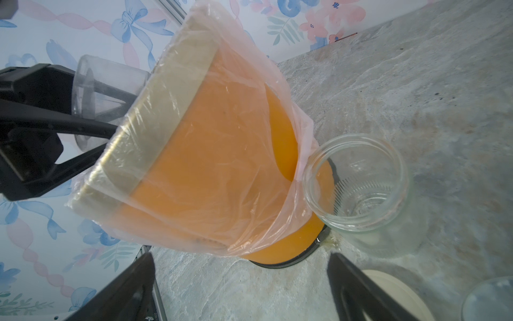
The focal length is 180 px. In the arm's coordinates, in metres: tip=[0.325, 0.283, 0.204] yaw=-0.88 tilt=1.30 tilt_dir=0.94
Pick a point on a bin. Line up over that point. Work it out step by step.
Bin: at (216, 166)
Going straight down, the gripper lands at: (359, 302)
Error right in the picture ~ -0.018 m
Error up in the picture ~ 0.063 m
Picture right, in the arm's axes = (cos(yaw), sin(yaw)) = (cos(-0.88), sin(-0.88)) = (0.637, -0.771)
Picture up, in the arm's axes = (-sin(yaw), cos(yaw)) = (0.771, 0.637)
Move = error right * picture right + error up * picture up = -0.018 * (0.637, -0.771) + 0.063 * (0.771, 0.637) = (0.037, 0.054) m
Target = tip + move = (0.325, 0.283) + (0.037, 0.054) = (0.362, 0.337) m
Distance to move = sqrt(0.037**2 + 0.054**2) = 0.065 m
Already lined up (within 0.02 m)? 0.065 >= 0.02, so no
